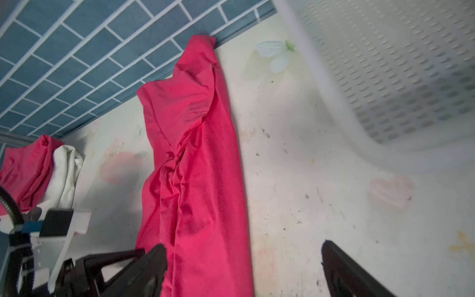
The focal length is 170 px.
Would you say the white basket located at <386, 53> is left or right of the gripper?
Right.
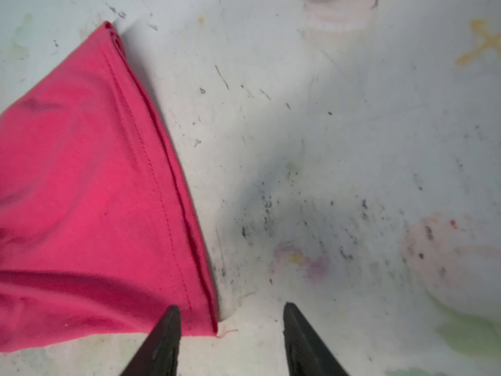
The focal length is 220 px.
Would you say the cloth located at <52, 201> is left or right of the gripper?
Left.
